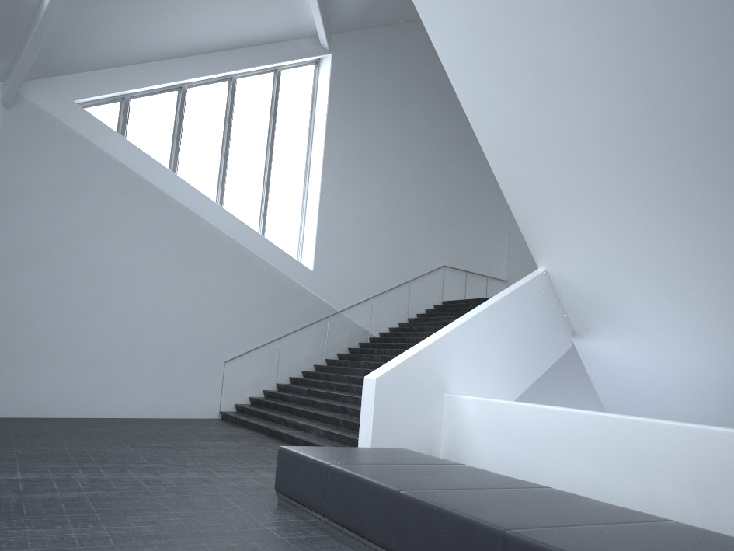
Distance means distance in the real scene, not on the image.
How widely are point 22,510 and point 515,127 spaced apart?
29.2 feet

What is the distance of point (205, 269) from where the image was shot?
1537cm

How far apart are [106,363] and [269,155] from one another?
658 centimetres

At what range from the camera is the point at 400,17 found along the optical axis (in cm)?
1990

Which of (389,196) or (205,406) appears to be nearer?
(205,406)

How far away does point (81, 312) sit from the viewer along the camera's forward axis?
13417mm

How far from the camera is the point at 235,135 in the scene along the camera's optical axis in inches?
661

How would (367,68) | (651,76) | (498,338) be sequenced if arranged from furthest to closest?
(367,68) > (498,338) > (651,76)

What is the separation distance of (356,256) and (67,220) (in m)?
7.71

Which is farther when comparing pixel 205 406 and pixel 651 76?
pixel 205 406

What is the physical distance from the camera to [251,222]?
17009 millimetres

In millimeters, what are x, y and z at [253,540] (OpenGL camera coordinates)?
(-890, -2079, -5422)

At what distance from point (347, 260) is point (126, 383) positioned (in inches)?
264

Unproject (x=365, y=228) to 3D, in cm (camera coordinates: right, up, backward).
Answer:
(-4, 130, -1892)

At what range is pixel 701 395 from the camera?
13.3 m

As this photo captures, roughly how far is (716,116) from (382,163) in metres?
12.1

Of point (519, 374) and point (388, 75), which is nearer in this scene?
point (519, 374)

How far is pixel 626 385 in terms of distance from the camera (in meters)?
15.6

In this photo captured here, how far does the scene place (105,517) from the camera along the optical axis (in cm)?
578

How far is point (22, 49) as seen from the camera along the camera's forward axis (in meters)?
11.8

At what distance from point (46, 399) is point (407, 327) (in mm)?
9108

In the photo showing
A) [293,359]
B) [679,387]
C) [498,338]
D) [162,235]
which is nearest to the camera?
[498,338]

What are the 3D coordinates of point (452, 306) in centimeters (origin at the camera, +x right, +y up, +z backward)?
(248, -90, -2000)
